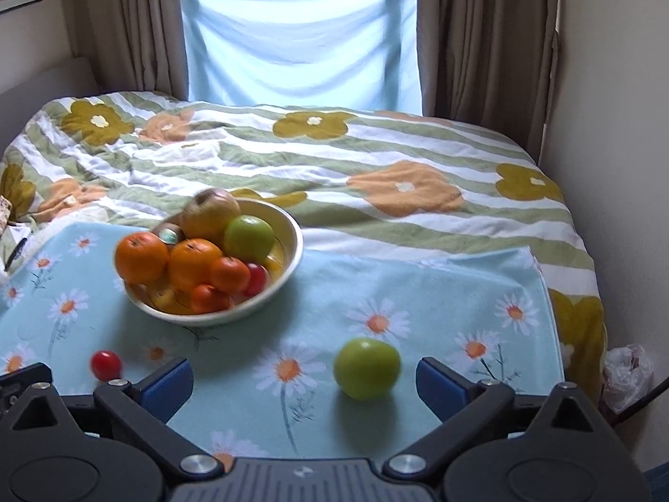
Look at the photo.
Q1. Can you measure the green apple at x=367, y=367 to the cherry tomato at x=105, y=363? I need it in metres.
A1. 0.227 metres

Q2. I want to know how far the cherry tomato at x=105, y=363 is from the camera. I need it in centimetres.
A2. 27.9 centimetres

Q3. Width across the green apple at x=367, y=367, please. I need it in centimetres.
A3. 4.9 centimetres

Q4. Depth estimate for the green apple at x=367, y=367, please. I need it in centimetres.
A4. 25.1 centimetres

